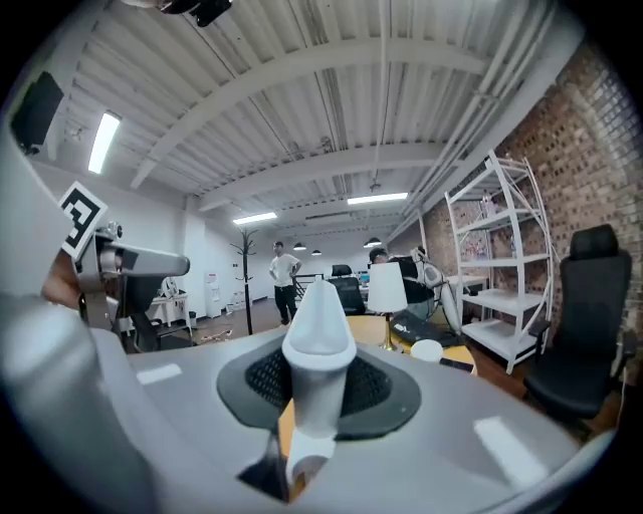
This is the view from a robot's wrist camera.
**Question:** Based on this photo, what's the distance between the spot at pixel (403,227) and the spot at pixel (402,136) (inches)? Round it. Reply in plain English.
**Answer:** The spot at pixel (403,227) and the spot at pixel (402,136) are 134in apart.

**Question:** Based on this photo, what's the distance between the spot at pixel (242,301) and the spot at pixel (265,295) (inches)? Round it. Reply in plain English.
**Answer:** The spot at pixel (242,301) and the spot at pixel (265,295) are 56in apart.

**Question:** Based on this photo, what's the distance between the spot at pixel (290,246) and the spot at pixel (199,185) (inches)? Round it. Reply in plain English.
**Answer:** The spot at pixel (290,246) and the spot at pixel (199,185) are 141in apart.

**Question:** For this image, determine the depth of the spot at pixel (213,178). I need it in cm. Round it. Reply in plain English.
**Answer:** The camera is separated from the spot at pixel (213,178) by 240cm.

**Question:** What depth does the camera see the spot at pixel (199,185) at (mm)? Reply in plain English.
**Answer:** In camera coordinates, the spot at pixel (199,185) has a depth of 2493mm.

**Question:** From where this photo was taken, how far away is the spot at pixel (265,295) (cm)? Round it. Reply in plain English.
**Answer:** The spot at pixel (265,295) appears at a camera distance of 568cm.

